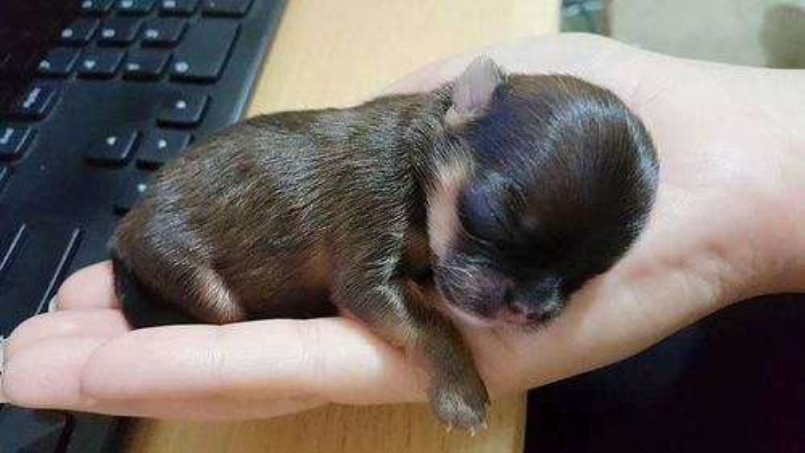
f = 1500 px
Quick question, how long is the newborn puppy at (x=395, y=218)? Answer in a sentence.
That's around 13.6 centimeters.
How much is the width of the keyboard key at (x=203, y=50)? Tell me briefly.
1.5 centimeters
Find the distance between the newborn puppy at (x=395, y=218) and the camera. Answer in a sentence.
The newborn puppy at (x=395, y=218) sits about 37.4 centimeters away.
Roughly how far is the newborn puppy at (x=395, y=218) from the keyboard key at (x=203, y=50) in the actual scene? Tell me briefly.
Best guess: 10.1 centimeters.
